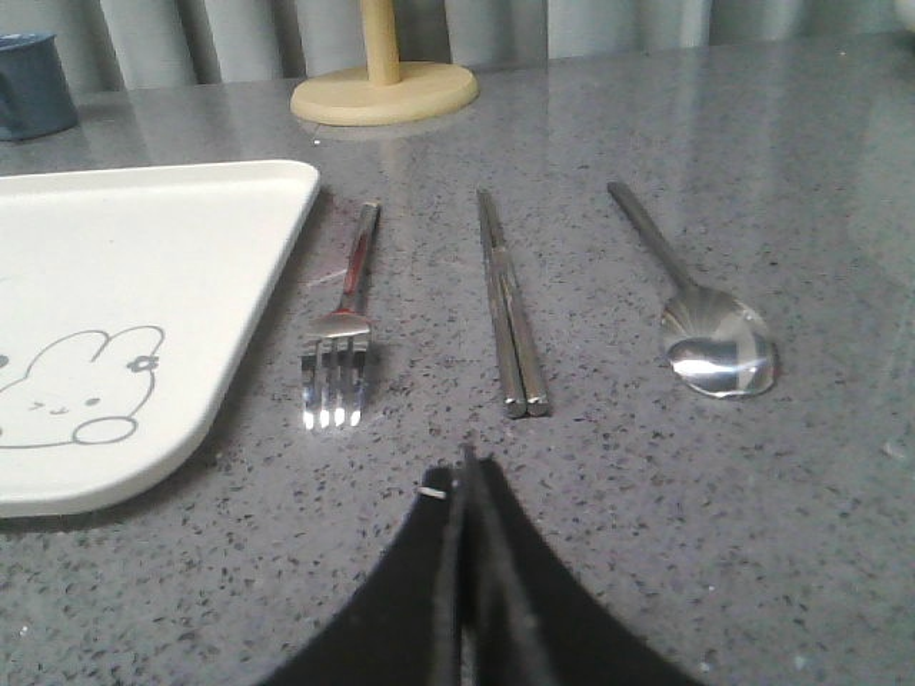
**if the hand moves 0.078 meters straight ahead, does it still fall short of the fork at <340, 339>
Write 1 for yes and 0 for no.**
1

**Is the fork at <340, 339> left or right of the gripper, and by how much in m?**
left 0.044 meters

